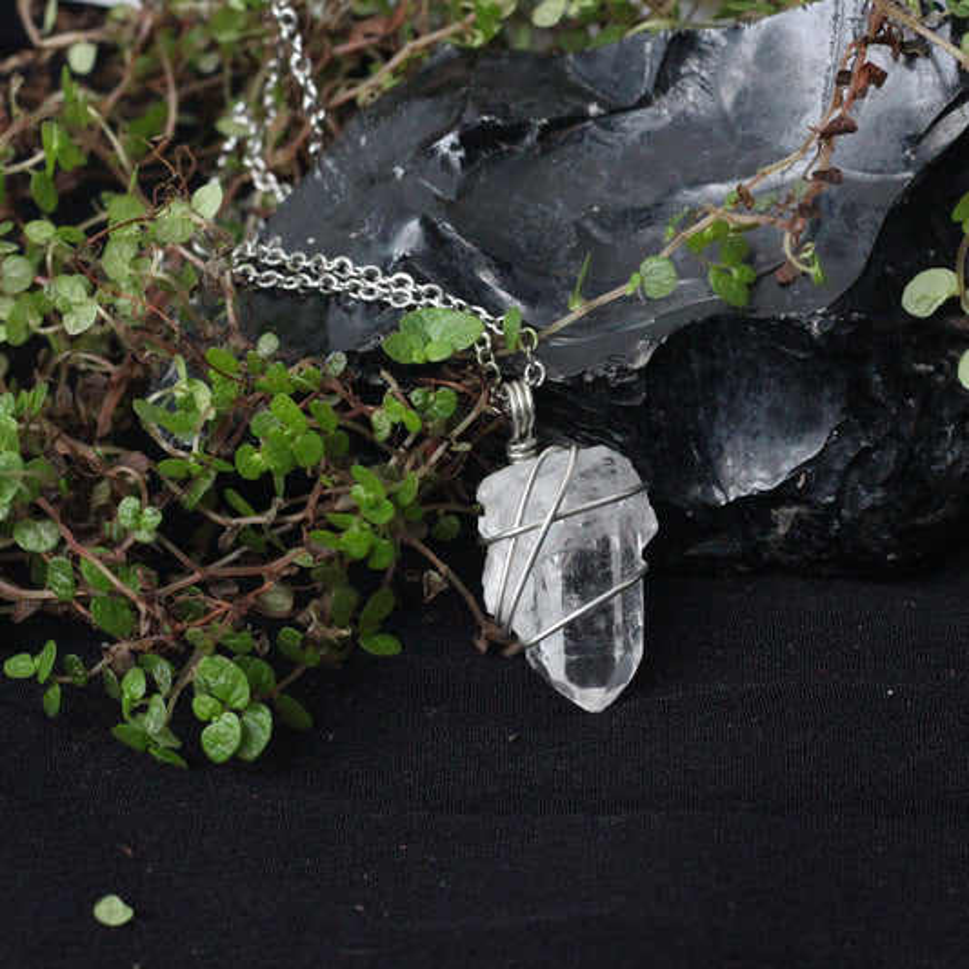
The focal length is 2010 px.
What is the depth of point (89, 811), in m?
0.244
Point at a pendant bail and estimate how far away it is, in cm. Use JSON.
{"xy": [519, 419], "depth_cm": 26.1}
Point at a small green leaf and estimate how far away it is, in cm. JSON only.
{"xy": [449, 328], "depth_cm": 25.4}
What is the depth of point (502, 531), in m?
0.257
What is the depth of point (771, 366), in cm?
26.4
